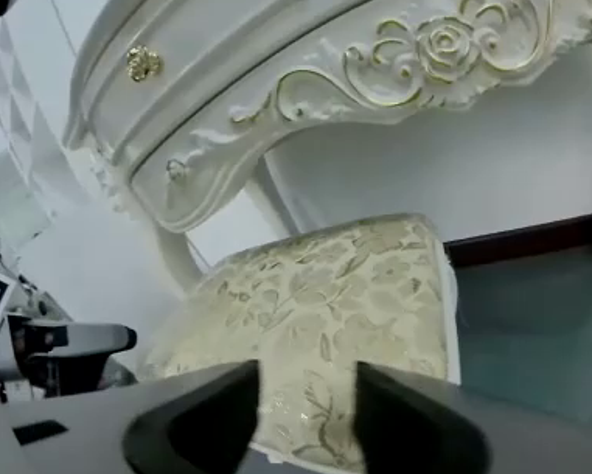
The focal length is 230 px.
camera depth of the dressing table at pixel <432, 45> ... 11.0 centimetres.
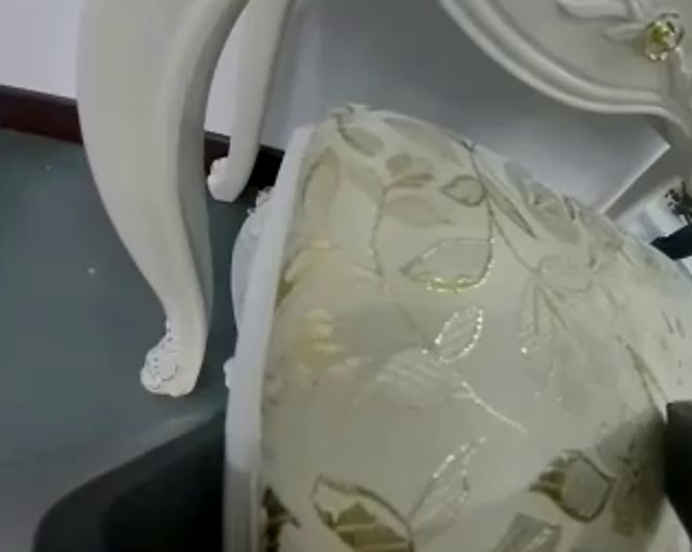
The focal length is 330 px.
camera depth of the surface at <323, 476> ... 7.8 centimetres.
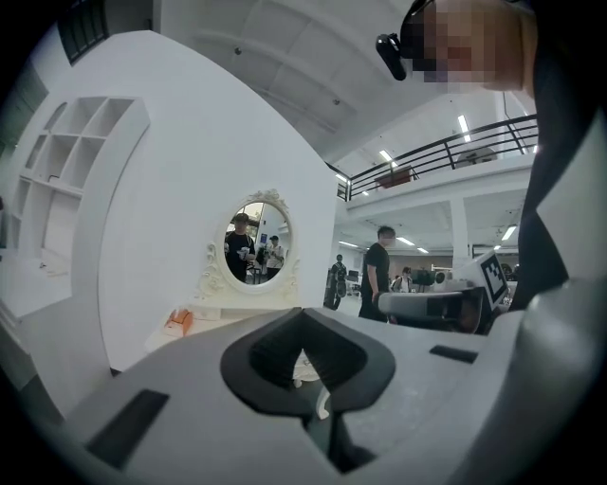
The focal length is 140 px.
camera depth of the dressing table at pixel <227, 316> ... 73.5 centimetres.
